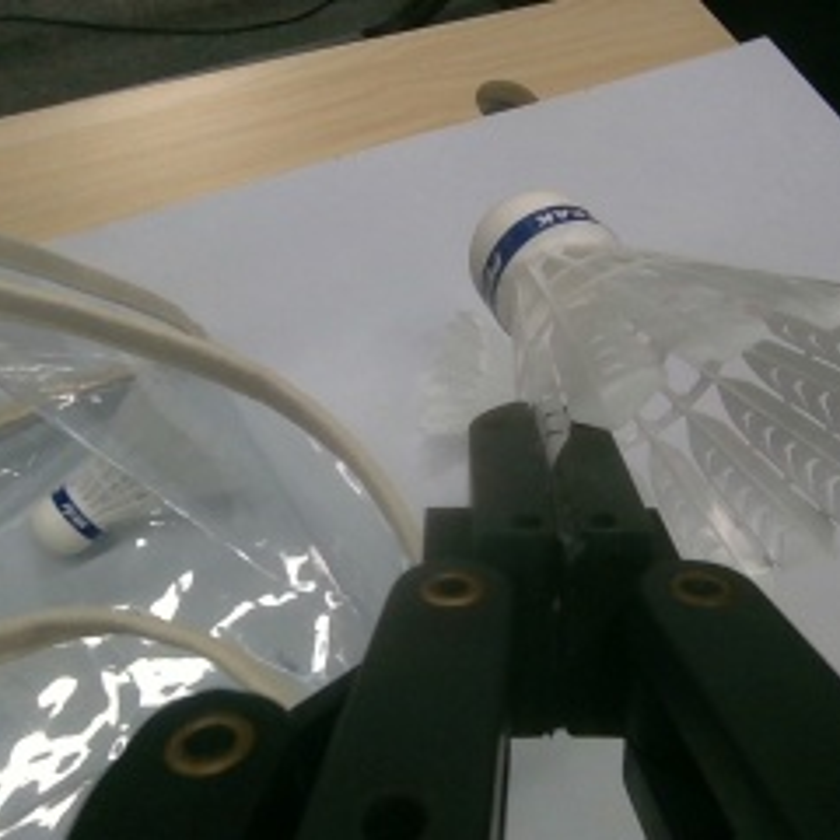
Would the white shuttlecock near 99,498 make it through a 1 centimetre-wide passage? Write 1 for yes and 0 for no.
0
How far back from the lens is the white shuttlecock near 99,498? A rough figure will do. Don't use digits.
Thirty centimetres
